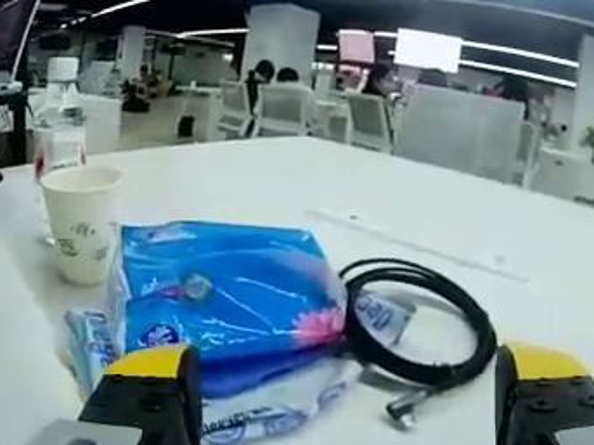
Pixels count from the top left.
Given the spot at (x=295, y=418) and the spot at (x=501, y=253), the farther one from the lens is the spot at (x=501, y=253).
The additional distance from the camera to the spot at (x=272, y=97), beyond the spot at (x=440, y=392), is 278 centimeters.
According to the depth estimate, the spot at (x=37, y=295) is 24 centimeters from the camera.
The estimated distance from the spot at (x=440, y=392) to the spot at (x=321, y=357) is 8 centimeters.
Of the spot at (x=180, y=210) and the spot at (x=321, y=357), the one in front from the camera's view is the spot at (x=321, y=357).
